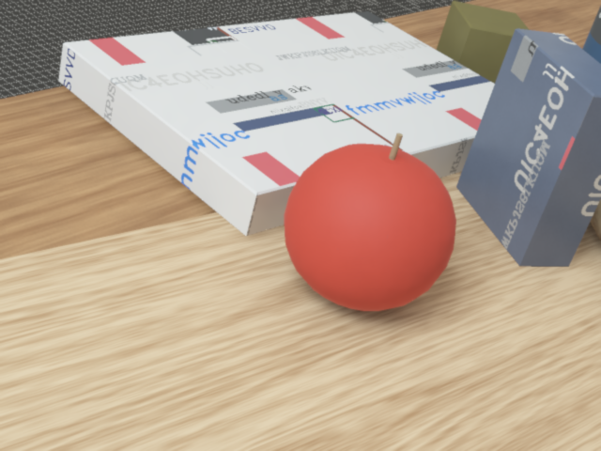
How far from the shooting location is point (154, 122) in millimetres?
437

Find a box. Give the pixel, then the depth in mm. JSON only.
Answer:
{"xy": [538, 150], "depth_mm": 431}

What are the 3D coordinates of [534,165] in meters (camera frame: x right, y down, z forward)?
(0.104, -0.026, 0.433)

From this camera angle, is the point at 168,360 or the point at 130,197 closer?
the point at 168,360

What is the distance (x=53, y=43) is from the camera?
1990 mm

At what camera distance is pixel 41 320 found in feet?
1.096

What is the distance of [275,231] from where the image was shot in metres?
0.418

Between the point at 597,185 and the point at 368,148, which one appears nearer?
the point at 368,148

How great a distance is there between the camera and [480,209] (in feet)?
1.549

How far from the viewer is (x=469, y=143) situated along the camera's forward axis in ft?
1.636

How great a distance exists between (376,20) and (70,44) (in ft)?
0.706

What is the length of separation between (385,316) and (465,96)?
0.651ft

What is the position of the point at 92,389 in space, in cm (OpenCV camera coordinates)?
(-6.6, 5.2, 31.2)

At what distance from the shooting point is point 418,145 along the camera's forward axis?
47.4cm

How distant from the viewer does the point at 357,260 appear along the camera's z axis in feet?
1.145

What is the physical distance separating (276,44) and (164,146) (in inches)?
5.17

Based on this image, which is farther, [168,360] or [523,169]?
[523,169]

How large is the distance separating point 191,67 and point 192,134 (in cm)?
7.2
